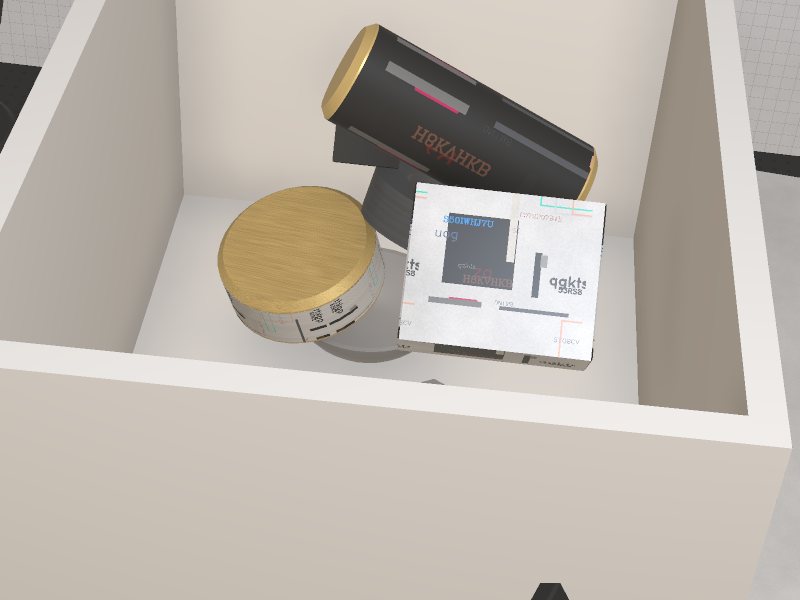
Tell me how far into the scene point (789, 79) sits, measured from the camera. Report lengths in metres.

1.262 m.

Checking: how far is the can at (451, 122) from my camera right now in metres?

0.776 m.

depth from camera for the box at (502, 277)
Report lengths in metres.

0.757 m.

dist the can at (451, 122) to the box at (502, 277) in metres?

0.081 m.

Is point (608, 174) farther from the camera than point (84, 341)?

Yes.

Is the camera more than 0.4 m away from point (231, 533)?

Yes.

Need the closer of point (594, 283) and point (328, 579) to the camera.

Point (328, 579).

